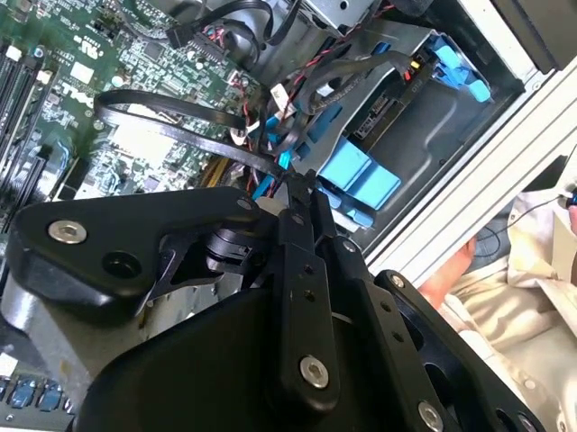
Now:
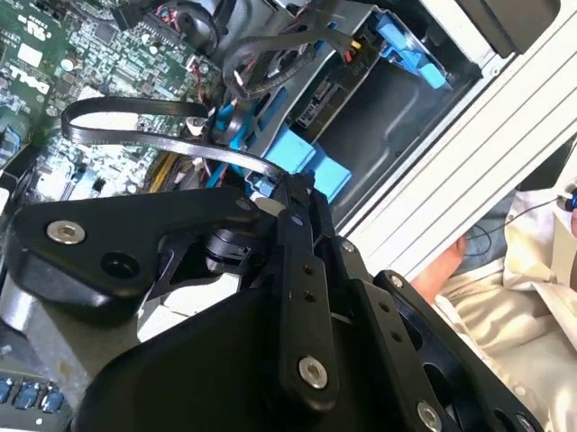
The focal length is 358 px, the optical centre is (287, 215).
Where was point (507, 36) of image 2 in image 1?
[549, 55]
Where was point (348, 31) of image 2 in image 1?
[407, 52]
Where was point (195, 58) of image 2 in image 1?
[236, 72]
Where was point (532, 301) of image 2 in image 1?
[536, 297]
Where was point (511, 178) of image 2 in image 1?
[521, 180]
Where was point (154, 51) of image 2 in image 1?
[200, 67]
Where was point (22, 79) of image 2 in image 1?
[72, 95]
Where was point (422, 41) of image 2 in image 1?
[471, 60]
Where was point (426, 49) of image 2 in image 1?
[474, 67]
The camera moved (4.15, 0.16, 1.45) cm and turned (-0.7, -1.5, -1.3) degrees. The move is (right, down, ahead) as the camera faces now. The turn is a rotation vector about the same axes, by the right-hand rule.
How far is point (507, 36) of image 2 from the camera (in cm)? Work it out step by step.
In image 1: (549, 55)
Lens distortion: small
Without the rotation = (549, 55) rotated by (0.7, 1.5, 1.3) degrees = (569, 53)
Shift in x = 569 − 507 = 62 px
Pixels from centre = 569 − 287 = 282 px
Depth = (focal length × move right − pixels from centre × move ahead) ÷ shift = (358 × 4.15 − 282 × 1.45) ÷ 62 = (1485.7 − 408.9) ÷ 62 = 1076.8 ÷ 62 = 17.4 cm
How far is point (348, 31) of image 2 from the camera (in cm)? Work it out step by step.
In image 1: (407, 52)
Lens distortion: small
Without the rotation = (407, 52) rotated by (0.7, 1.5, 1.3) degrees = (422, 48)
Shift in x = 422 − 348 = 74 px
Pixels from centre = 422 − 287 = 135 px
Depth = (focal length × move right − pixels from centre × move ahead) ÷ shift = (358 × 4.15 − 135 × 1.45) ÷ 74 = (1485.7 − 195.75) ÷ 74 = 1289.95 ÷ 74 = 17.4 cm
